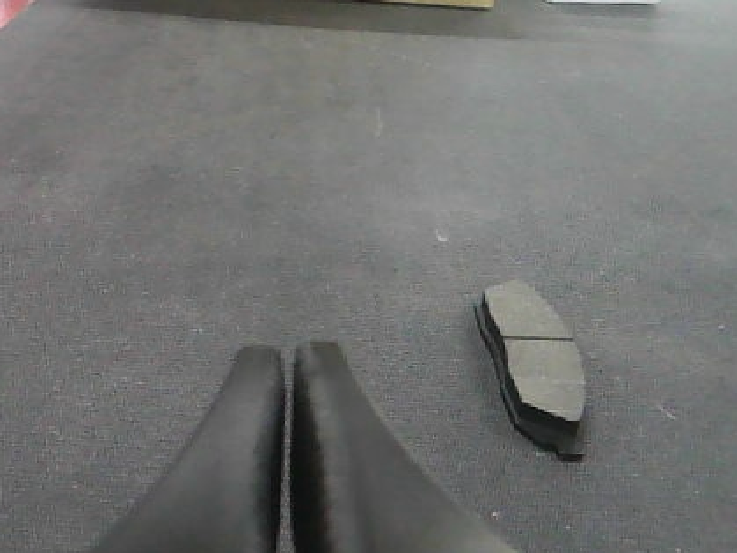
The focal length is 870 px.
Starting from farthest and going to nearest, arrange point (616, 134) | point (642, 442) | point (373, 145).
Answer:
point (616, 134) > point (373, 145) > point (642, 442)

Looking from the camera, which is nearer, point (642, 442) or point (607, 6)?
point (642, 442)

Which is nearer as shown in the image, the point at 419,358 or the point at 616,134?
the point at 419,358

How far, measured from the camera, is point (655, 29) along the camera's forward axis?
3.189 feet

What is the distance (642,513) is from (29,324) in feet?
0.890

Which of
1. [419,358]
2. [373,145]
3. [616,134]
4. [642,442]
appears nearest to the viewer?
[642,442]

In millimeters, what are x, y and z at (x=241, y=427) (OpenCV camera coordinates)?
(-14, 17, 100)

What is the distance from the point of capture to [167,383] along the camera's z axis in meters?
0.375

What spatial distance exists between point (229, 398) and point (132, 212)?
416 millimetres

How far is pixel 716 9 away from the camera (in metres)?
1.075

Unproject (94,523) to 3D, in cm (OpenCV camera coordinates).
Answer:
(-9.6, 8.6, 30.8)

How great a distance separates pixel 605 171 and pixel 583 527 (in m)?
0.334

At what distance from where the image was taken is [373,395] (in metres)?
0.383

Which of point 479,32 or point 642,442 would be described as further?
point 479,32

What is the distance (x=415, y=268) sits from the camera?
18.76 inches

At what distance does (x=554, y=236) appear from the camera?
0.525 meters

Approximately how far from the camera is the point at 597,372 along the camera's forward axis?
41.5 cm

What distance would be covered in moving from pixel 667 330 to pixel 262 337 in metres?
0.201

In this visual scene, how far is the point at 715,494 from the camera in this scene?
35.8cm

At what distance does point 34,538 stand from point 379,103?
47.6 cm

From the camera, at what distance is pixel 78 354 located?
1.260ft

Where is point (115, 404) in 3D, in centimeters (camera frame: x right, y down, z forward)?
(-10.5, 5.3, 36.0)

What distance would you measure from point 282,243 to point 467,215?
12.2 cm
